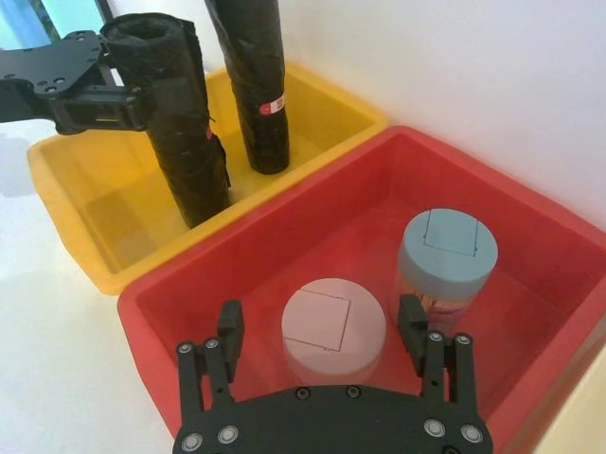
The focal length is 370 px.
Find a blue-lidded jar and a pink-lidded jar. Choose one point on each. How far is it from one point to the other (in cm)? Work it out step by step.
Blue-lidded jar: at (447, 248), depth: about 19.5 cm
Pink-lidded jar: at (333, 323), depth: about 17.1 cm
Difference across the image: about 7.0 cm
Depth difference = 19.5 - 17.1 = 2.4 cm
Total distance = sqrt(difference across the image^2 + depth difference^2) = sqrt(7.0^2 + 2.4^2) = 7.4 cm
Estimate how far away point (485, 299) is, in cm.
26.1
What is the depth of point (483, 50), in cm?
23.4
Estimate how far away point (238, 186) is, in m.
0.35
